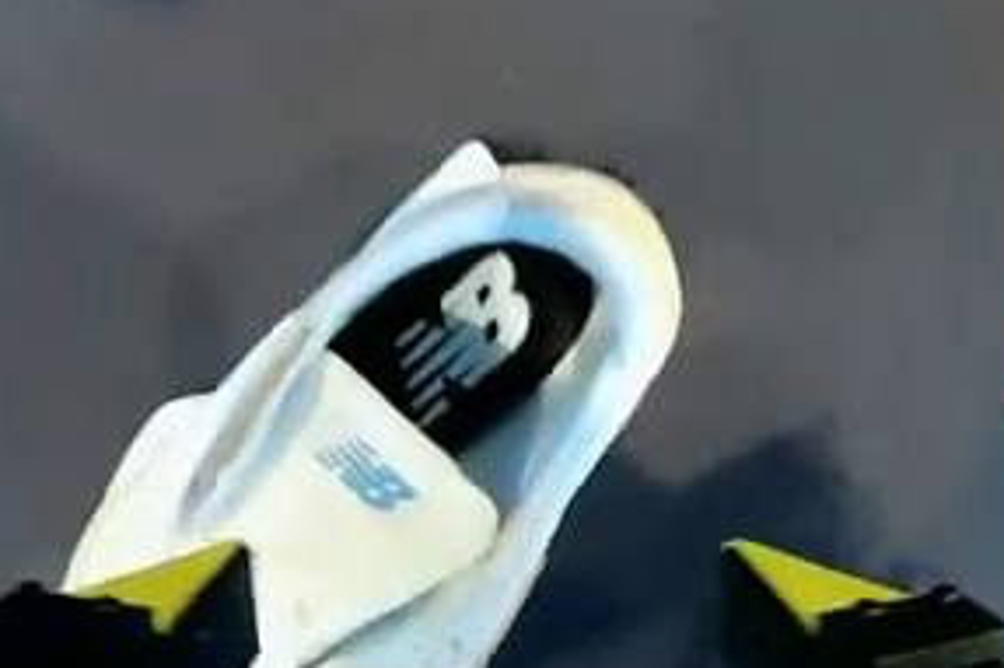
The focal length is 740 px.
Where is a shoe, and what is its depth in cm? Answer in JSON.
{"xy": [397, 452], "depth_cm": 18.3}
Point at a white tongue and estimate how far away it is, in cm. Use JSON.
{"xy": [358, 515], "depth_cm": 18.5}
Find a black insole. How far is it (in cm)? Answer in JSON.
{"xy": [460, 340], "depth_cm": 23.5}
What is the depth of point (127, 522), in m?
0.21
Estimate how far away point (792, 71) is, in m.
0.29
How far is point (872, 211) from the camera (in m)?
0.30
